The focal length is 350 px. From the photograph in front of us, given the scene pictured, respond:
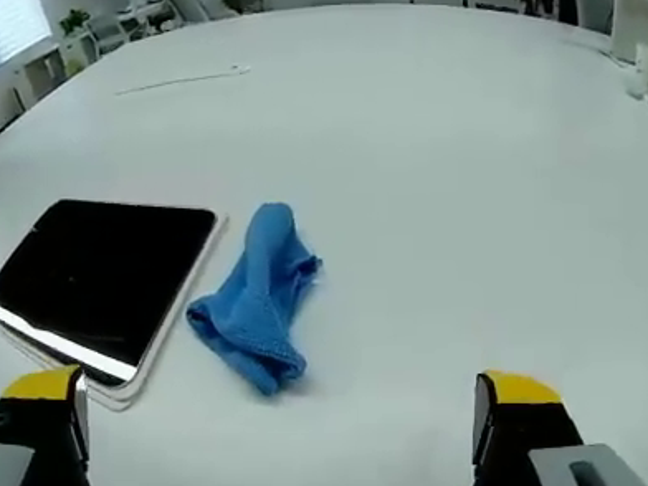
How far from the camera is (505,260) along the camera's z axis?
21.7 cm

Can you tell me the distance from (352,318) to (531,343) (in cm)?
11.2

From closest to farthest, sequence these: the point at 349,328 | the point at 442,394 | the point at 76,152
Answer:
the point at 442,394 < the point at 349,328 < the point at 76,152

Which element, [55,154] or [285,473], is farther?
[55,154]

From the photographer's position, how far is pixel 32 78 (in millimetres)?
2700

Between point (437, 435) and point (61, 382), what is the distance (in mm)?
162

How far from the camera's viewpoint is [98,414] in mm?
158

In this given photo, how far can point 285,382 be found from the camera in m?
0.175

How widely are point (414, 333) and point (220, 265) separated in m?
0.135

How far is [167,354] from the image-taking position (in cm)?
18.6

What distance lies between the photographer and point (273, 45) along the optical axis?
63.0 cm

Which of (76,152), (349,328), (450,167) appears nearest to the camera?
(349,328)

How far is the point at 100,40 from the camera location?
260.0 centimetres

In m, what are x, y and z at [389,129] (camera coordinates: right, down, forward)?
(0.070, -0.115, 0.342)

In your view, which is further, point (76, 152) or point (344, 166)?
point (76, 152)

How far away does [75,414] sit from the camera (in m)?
0.070

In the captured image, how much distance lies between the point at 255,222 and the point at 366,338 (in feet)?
0.335

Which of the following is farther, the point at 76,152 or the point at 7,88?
the point at 7,88

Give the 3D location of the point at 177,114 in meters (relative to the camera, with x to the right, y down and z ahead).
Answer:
(-0.200, -0.179, 0.430)

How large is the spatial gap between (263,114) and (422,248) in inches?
10.47

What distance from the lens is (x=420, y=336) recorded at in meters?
0.188

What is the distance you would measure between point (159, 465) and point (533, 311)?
0.231 metres

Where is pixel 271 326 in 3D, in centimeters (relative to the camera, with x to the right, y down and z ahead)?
(-2.5, 4.2, 17.0)
